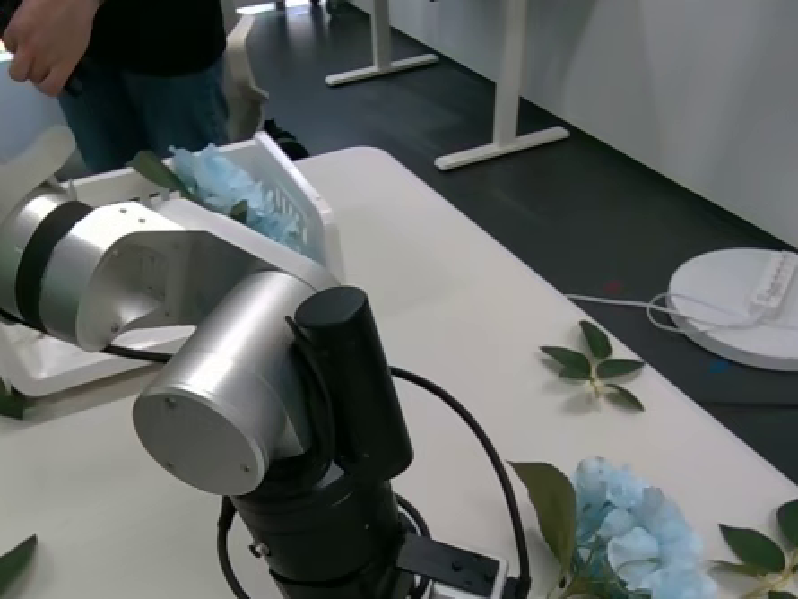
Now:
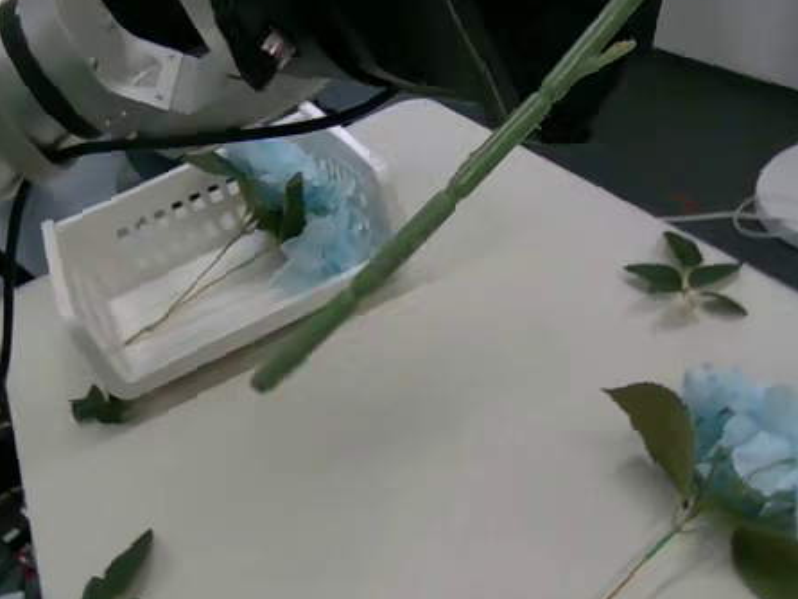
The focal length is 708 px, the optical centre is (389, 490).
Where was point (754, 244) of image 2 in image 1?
[661, 338]
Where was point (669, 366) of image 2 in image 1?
[569, 452]
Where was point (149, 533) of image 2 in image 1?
[34, 539]
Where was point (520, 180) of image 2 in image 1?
[457, 245]
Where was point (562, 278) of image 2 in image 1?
[482, 348]
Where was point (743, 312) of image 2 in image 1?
[640, 408]
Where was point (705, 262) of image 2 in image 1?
[613, 355]
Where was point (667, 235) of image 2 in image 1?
[583, 324]
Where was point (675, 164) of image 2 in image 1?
[602, 248]
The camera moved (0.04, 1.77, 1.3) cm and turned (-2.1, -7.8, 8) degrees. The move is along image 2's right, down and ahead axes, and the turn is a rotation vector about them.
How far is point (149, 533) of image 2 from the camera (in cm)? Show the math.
Same point in image 1: (34, 539)
Lens distortion: small
Without the rotation = (34, 539) rotated by (2.1, 7.8, -8) degrees = (156, 551)
Disparity in y = 551 - 533 = 18 px
Pixels from centre = 551 - 490 = 61 px
Depth = (focal length × move down - pixels from centre × move ahead) / disparity = (708 × 1.77 - 61 × 1.3) / 18 = (1253.16 - 79.3) / 18 = 1173.86 / 18 = 65.2 cm
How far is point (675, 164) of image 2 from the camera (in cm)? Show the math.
Same point in image 1: (602, 248)
Lens distortion: small
Without the rotation = (602, 248) rotated by (2.1, 7.8, -8) degrees = (675, 170)
Disparity in y = 170 - 164 = 6 px, too small to triangulate
Depth by eye ≈ 210.2 cm
